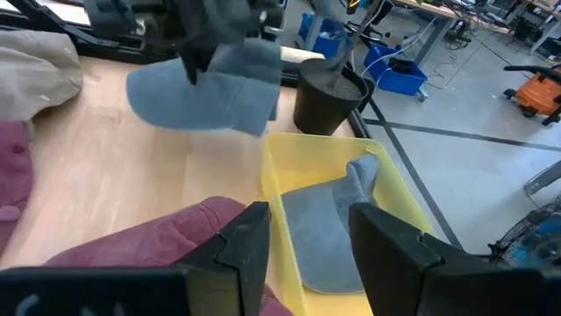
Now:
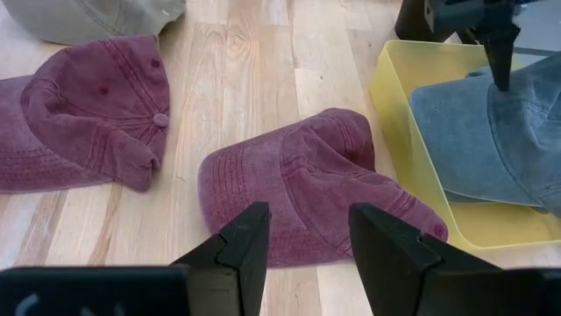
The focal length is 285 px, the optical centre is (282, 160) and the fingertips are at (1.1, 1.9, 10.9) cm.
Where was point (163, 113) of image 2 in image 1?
[14, 205]
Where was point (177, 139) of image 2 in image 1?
[29, 233]
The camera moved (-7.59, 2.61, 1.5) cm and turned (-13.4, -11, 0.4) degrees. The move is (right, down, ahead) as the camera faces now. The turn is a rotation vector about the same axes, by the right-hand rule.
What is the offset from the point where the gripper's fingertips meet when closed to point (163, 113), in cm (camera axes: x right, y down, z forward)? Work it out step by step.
Match in image 1: (14, 205)
Lens distortion: small
With the camera's turn undone = (14, 205) rotated by (13.4, 11, -0.4) degrees = (104, 138)
Disparity in x = 104 − 163 = -59 px
Pixels from centre = 104 − 282 = -178 px
Depth = (focal length × move right − pixels from centre × move ahead) / disparity = (285 × (-7.59) − (-178) × 1.5) / (-59) = (-2163.15 − (-267)) / (-59) = -1896.15 / (-59) = 32.1 cm
Right of the camera = (x − centre x) × depth / focal length = (163 − 282) × 32.1 / 285 = -13.4 cm
Down from the camera = (y − centre y) × depth / focal length = (113 − 160) × 32.1 / 285 = -5.3 cm
Offset = (right, down, depth) − fingertips = (-13.4, -5.3, 32.1) − (1.1, 1.9, 10.9) = (-14.5, -7.2, 21.2) cm
If I closed now, would that point be between the fingertips? no
